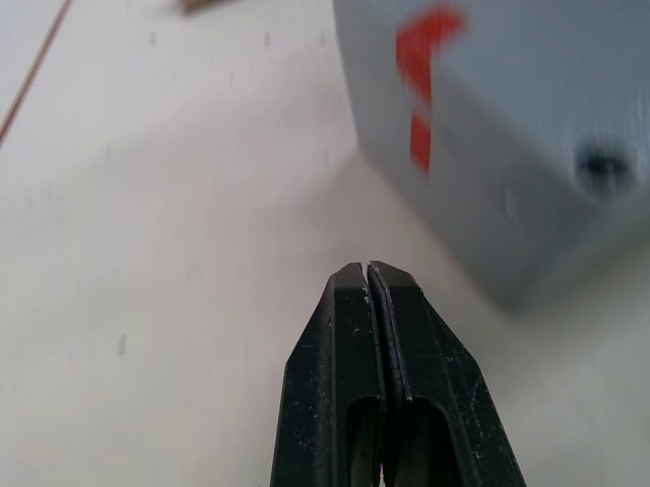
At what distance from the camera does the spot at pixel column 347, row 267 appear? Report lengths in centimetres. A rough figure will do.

About 9 cm.

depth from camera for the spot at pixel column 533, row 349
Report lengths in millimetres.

About 93 mm.

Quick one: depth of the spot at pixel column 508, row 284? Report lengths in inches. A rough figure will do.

About 3 in.

